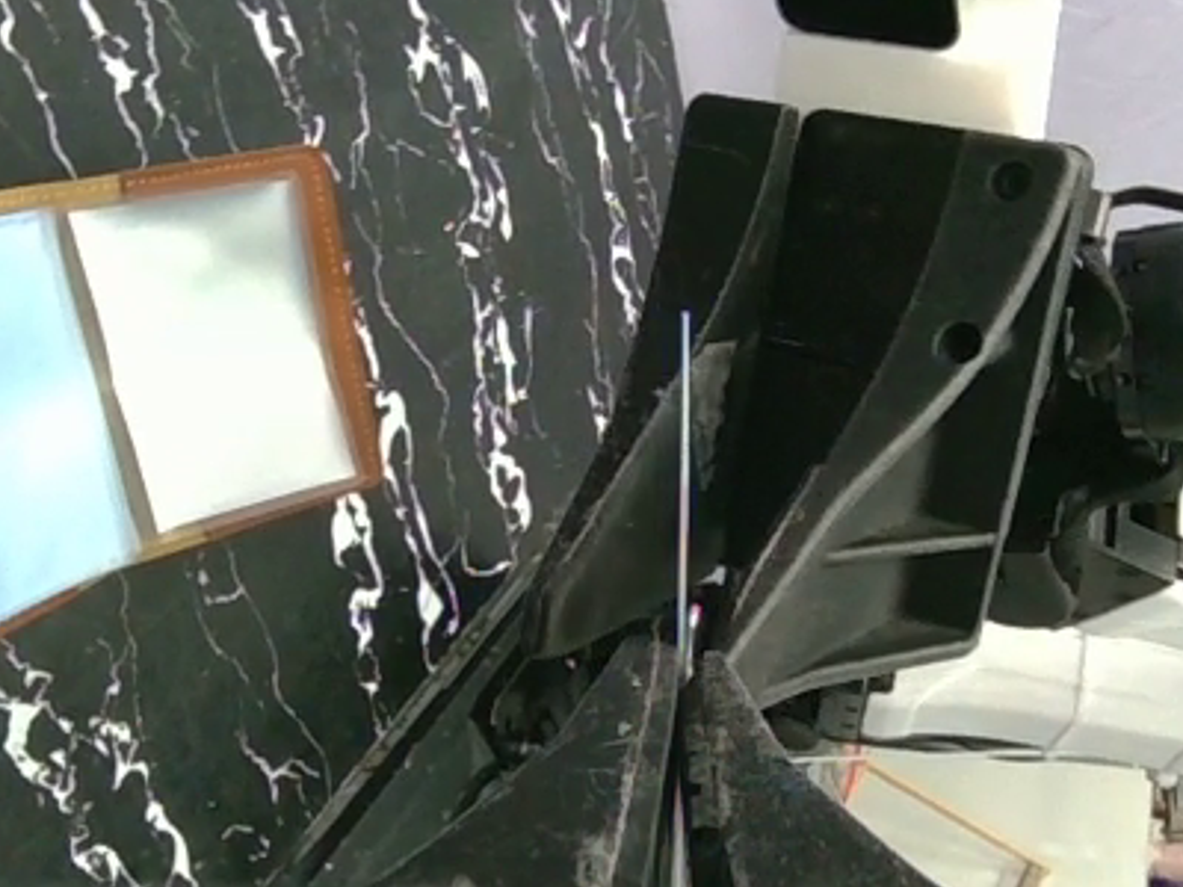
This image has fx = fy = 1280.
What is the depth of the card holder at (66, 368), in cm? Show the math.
Real span: about 10.2 cm
Opposite edges: (11, 193), (79, 590)
Span in pixels = sqrt((79 - 11)^2 + (590 - 193)^2) = 403 px
Depth = focal length * real span / span in pixels = 1280 * 10.2 / 403 = 32.4 cm
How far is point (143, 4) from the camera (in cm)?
36.0
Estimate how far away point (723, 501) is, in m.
0.26
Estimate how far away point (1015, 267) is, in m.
0.23
